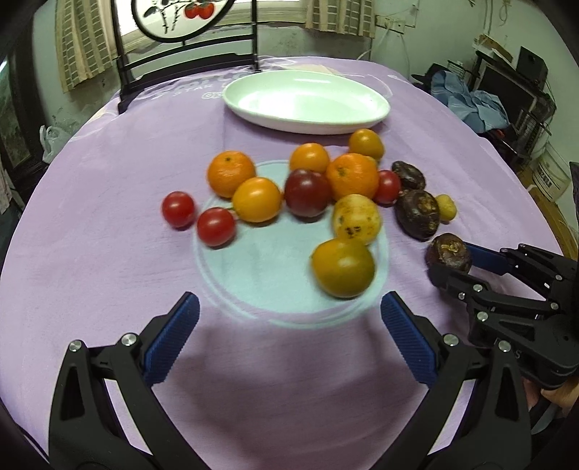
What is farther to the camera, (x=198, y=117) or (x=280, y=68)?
(x=280, y=68)

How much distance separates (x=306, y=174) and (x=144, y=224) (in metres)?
0.15

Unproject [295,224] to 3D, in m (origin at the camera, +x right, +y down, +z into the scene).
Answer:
(0.005, -0.004, 0.179)

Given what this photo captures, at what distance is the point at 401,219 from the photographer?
17.2 centimetres

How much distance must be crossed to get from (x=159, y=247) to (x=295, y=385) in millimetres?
145

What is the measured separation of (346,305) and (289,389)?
0.217 ft

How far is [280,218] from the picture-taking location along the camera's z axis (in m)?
0.18

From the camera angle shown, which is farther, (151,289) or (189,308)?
(151,289)

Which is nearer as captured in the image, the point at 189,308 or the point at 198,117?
the point at 189,308

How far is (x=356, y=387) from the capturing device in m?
0.10

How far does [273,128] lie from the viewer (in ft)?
0.87

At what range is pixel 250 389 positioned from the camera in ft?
0.34

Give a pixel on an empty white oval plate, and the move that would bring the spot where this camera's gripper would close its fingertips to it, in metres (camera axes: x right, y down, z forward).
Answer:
(308, 127), offset (0.021, -0.146, 0.093)

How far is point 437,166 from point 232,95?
0.31 meters

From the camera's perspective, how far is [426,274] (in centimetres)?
15.2

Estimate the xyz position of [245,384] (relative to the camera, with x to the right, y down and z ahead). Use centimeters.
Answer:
(-2.6, 9.1, 10.6)

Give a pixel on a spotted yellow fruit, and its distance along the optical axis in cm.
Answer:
(356, 219), 14.8 cm

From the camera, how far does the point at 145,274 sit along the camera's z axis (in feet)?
0.48

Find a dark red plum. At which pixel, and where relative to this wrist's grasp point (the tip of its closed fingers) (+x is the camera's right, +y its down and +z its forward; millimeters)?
[306, 192], offset (13, -62, 30)

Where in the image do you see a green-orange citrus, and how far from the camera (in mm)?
(342, 268), 124 mm

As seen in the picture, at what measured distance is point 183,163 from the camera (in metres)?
0.22
